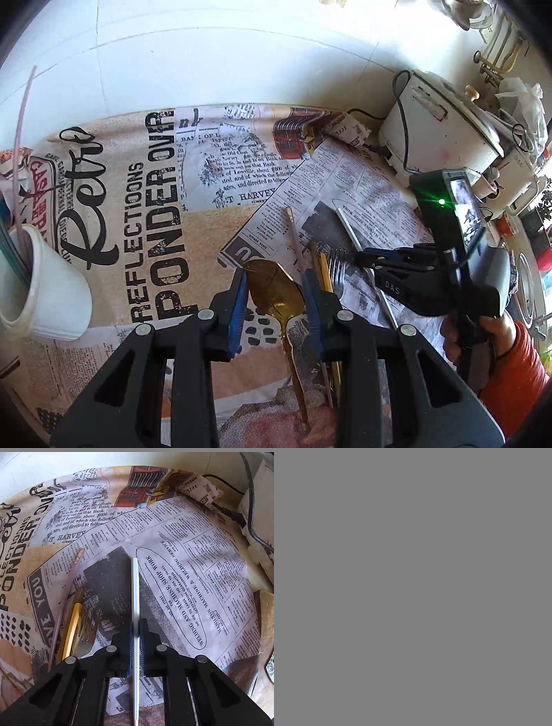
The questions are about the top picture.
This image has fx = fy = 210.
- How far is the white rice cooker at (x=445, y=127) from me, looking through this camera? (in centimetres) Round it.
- Depth: 24 centimetres.
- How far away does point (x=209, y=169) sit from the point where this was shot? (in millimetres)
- It's 265 millimetres away.
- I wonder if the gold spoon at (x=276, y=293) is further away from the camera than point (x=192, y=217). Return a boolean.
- False
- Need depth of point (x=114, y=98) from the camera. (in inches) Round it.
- Around 8 inches.
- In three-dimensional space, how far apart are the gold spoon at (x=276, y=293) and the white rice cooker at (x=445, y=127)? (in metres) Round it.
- It comes to 0.36 metres.
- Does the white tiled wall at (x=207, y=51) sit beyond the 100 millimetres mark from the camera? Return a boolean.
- True
